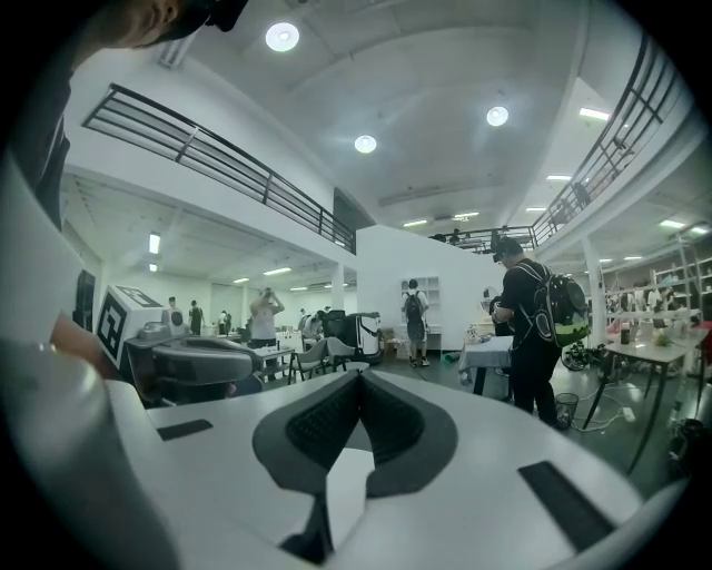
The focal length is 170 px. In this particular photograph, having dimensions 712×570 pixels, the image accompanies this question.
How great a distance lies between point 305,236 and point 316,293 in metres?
4.867

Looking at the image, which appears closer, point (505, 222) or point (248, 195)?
point (248, 195)

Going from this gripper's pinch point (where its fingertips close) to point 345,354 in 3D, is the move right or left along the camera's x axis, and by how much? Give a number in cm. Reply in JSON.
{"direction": "left", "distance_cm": 17.4}

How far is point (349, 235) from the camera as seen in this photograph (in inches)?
241.26

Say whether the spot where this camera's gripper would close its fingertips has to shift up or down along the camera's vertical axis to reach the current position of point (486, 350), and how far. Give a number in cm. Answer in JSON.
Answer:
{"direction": "down", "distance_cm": 63.0}

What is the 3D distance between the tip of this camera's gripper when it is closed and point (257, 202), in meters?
3.834

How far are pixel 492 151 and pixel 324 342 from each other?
27.652 feet

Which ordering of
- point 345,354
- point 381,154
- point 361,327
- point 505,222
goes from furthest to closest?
1. point 505,222
2. point 381,154
3. point 361,327
4. point 345,354

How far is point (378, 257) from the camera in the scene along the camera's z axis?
533.8 cm

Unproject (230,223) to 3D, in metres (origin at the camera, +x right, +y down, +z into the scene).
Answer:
(-2.368, -1.159, 2.617)

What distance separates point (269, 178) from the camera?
10.410ft

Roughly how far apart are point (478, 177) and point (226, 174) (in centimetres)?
904.7

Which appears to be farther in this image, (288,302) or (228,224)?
(288,302)

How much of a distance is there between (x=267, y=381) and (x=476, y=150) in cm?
971.6

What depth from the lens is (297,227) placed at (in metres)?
3.737

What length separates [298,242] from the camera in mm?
3776

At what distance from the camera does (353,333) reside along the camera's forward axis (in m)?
3.988

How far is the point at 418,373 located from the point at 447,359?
1.106 metres

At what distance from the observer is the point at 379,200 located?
7839mm

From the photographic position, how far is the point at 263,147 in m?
3.114

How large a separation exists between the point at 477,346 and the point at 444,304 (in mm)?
2894

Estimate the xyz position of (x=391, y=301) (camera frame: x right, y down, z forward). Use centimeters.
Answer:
(101.5, 48.7, 494.2)

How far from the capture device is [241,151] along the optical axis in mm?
2555

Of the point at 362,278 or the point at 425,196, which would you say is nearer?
the point at 362,278

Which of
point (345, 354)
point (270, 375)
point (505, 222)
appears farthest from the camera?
point (505, 222)

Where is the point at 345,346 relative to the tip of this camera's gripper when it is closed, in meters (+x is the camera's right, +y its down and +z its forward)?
(-0.180, 0.943, 2.499)

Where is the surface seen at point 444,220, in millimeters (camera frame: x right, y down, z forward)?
(5180, -3792, 8963)
